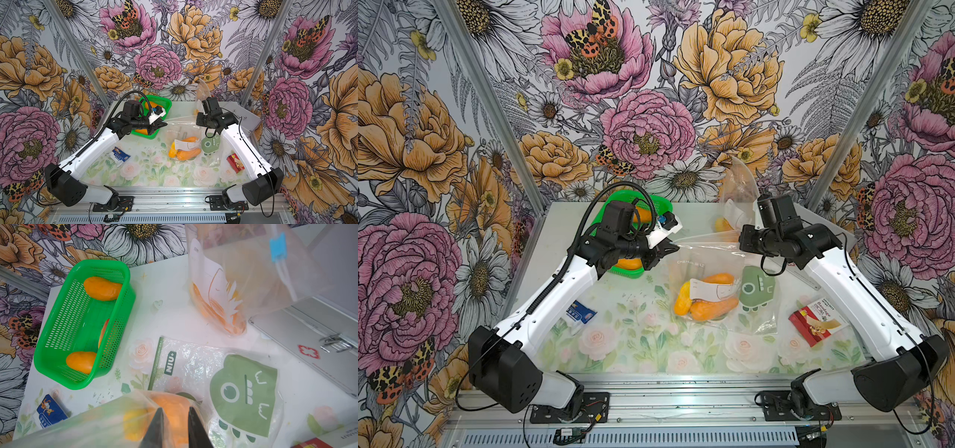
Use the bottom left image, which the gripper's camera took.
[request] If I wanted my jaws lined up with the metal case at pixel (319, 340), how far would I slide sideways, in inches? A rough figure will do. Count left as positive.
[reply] -10
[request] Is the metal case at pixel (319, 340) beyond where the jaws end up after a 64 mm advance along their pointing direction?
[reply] yes
